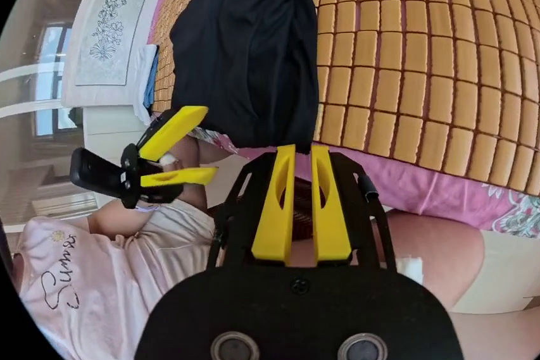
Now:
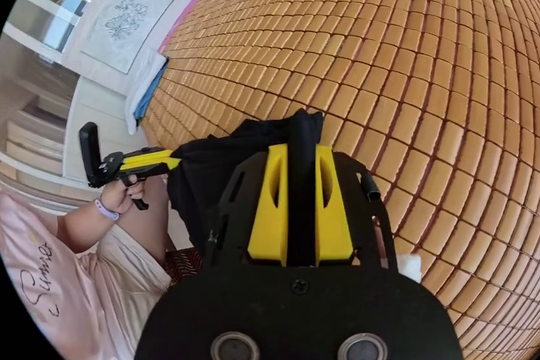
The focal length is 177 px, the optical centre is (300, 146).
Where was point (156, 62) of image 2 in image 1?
[149, 52]
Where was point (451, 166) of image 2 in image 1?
out of view
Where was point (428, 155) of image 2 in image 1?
out of view
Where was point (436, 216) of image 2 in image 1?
out of view
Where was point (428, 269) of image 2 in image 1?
[427, 14]
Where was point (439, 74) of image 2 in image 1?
out of view
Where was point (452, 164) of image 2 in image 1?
out of view
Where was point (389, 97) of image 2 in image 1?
out of view
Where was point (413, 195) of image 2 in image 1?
out of view
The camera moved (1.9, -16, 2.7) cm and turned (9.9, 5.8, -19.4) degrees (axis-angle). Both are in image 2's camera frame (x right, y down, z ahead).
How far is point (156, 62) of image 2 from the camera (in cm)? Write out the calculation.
In image 1: (149, 52)
Lens distortion: too large to triangulate
Estimated depth ≈ 44.8 cm
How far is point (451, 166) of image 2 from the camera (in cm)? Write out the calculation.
In image 1: out of view, so can't triangulate
Estimated depth ≈ 12.1 cm
